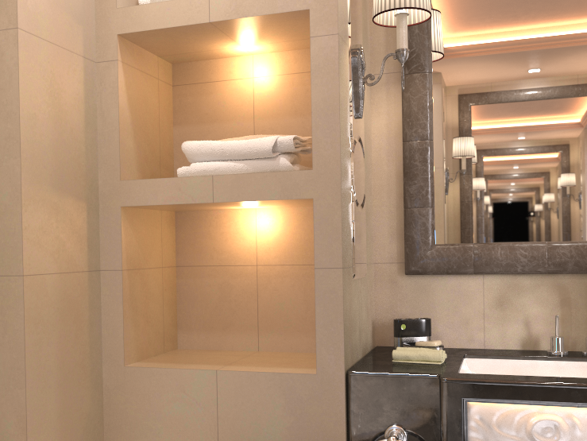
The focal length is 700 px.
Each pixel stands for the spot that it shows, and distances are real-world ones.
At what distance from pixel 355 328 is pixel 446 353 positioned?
1.09ft

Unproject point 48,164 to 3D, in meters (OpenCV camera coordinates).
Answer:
(-0.67, -0.15, 1.91)

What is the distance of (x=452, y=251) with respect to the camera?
230 cm

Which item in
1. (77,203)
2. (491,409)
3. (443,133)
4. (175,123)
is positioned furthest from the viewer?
(175,123)

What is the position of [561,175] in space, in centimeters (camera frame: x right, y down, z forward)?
(83, -14, 224)

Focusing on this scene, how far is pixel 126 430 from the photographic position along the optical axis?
2.10 metres

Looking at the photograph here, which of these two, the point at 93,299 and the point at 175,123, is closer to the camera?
the point at 93,299

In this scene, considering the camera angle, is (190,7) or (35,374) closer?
(35,374)

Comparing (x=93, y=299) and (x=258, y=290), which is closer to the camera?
(x=93, y=299)

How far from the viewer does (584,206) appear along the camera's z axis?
222cm

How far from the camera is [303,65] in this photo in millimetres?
2373

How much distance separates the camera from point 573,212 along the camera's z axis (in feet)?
7.29

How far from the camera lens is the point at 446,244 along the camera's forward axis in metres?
2.32

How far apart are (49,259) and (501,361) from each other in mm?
1365

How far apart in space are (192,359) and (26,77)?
0.98 metres

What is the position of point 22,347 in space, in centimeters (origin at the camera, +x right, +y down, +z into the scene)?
(-70, 33, 178)

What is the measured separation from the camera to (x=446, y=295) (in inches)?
92.0

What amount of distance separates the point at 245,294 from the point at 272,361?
1.02 ft

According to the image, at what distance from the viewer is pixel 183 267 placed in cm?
247

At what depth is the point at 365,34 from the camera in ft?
7.76

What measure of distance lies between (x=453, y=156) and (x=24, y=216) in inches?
52.9

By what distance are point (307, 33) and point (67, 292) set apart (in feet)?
3.49

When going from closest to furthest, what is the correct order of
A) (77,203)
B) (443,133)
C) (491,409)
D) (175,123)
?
1. (491,409)
2. (77,203)
3. (443,133)
4. (175,123)
